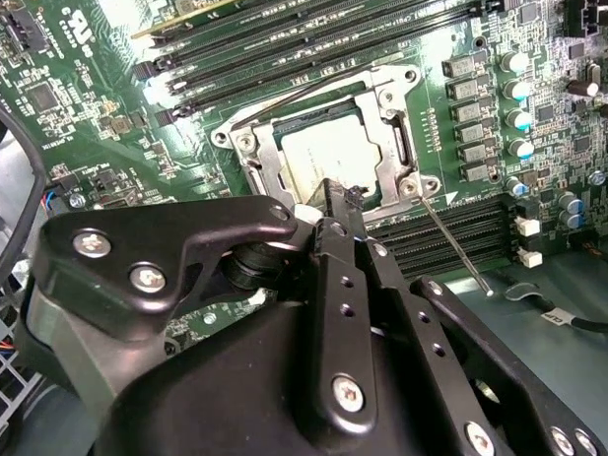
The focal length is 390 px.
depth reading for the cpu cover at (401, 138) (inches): 7.4
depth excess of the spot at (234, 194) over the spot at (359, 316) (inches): 4.8
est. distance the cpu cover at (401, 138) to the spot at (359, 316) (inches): 4.9
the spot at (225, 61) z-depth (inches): 6.8
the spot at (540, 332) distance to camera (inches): 7.3
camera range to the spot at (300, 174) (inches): 7.6
